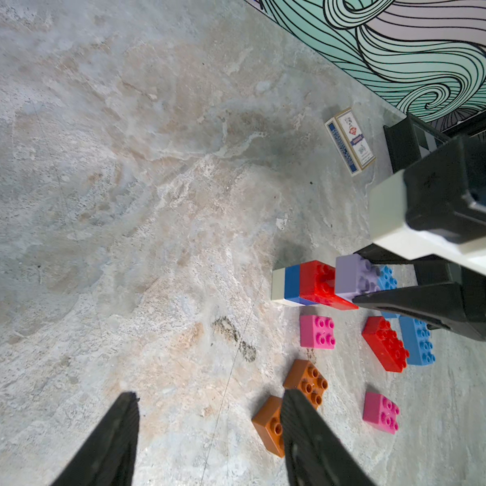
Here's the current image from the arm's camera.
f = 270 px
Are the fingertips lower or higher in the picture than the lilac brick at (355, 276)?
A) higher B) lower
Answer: B
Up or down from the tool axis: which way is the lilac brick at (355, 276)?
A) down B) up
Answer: A
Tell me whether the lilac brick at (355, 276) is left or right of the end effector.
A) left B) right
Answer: B
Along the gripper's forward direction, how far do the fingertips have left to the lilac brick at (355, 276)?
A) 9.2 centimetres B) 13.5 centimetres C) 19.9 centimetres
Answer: B
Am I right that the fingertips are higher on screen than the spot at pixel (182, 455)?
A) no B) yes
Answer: B
